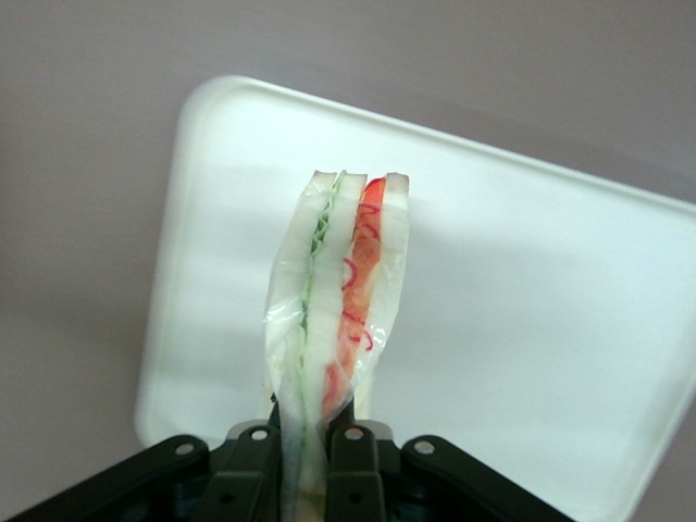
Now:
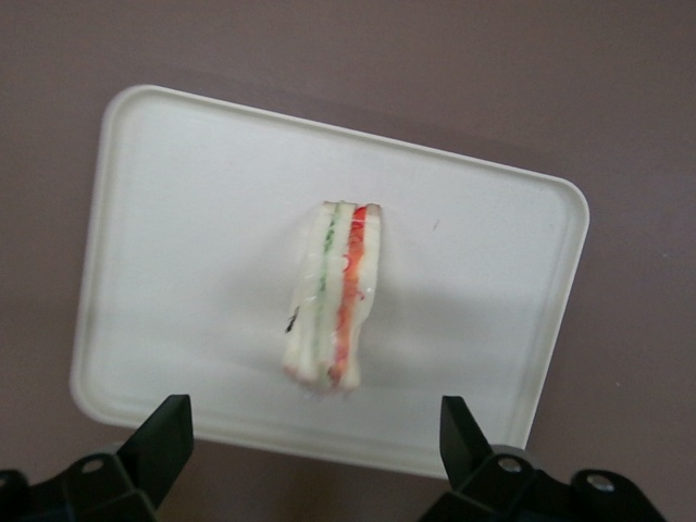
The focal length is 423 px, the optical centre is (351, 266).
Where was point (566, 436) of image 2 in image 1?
[677, 491]
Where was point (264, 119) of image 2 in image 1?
[379, 123]
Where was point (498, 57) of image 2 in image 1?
[677, 56]
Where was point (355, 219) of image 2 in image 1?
moved
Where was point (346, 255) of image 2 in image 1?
moved
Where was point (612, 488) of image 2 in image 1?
on the gripper
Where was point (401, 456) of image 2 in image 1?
hidden
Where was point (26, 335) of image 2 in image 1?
[87, 362]
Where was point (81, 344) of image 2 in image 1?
[148, 374]
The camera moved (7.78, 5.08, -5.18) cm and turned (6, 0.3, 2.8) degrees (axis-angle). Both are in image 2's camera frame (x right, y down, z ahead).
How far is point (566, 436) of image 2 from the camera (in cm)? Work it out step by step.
Same point in image 1: (677, 491)
Lens distortion: small
With the camera's turn undone = (677, 491) rotated by (-6, -0.3, -2.8) degrees = (706, 533)
Shift in x = 706 - 566 = 140 px
Pixels from centre = 706 - 351 = 355 px
Depth = (focal length * move right - pixels from centre * move ahead) / shift = (423 * 7.78 - 355 * (-5.18)) / 140 = (3290.94 - (-1838.9)) / 140 = 5129.84 / 140 = 36.6 cm
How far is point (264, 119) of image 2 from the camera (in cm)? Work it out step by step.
Same point in image 1: (379, 123)
Lens distortion: small
With the camera's turn undone = (379, 123) rotated by (-6, -0.3, -2.8) degrees = (370, 170)
Shift in x = 370 - 264 = 106 px
Pixels from centre = 370 - 351 = 19 px
Depth = (focal length * move right - pixels from centre * move ahead) / shift = (423 * 7.78 - 19 * (-5.18)) / 106 = (3290.94 - (-98.42)) / 106 = 3389.36 / 106 = 32.0 cm
